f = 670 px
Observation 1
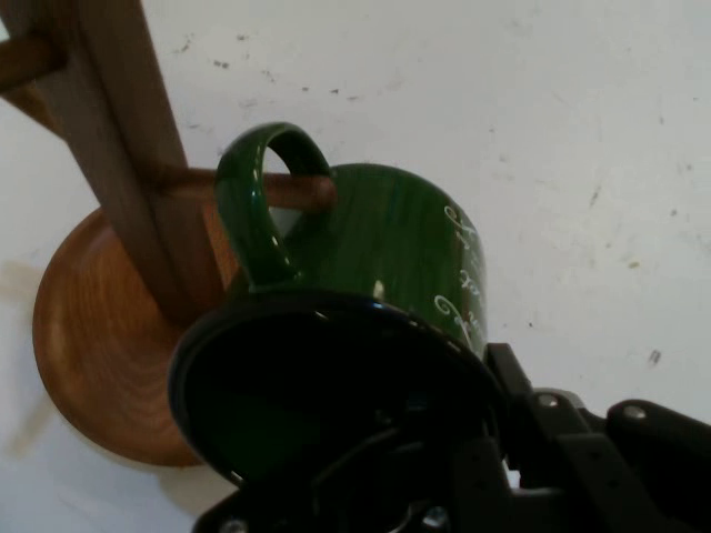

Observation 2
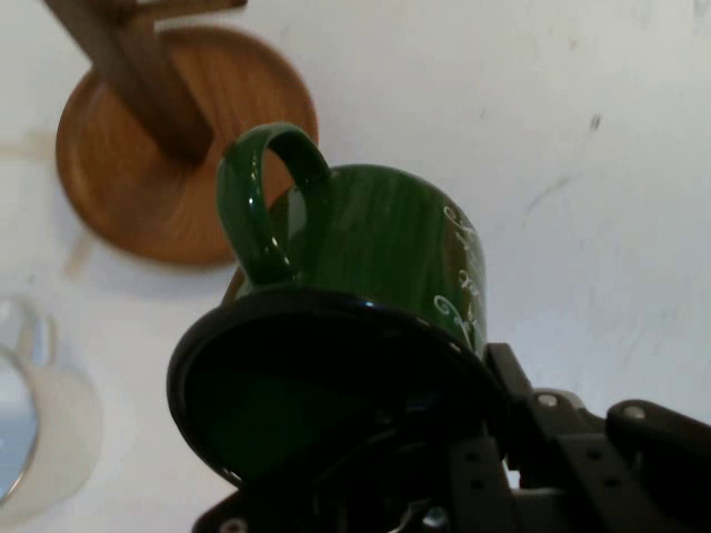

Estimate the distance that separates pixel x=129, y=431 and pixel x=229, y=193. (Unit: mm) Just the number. 266
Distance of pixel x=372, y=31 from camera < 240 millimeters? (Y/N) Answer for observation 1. N
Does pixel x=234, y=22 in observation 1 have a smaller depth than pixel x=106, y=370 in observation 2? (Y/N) N
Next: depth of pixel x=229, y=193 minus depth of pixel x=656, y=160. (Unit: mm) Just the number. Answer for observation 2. -246
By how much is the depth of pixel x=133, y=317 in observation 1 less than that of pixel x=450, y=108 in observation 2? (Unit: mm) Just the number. 72
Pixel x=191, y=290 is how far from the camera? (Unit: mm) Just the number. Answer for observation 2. 378
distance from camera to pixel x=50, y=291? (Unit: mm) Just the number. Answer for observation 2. 383
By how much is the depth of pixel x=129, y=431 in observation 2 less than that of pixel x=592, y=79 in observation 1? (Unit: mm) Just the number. 65
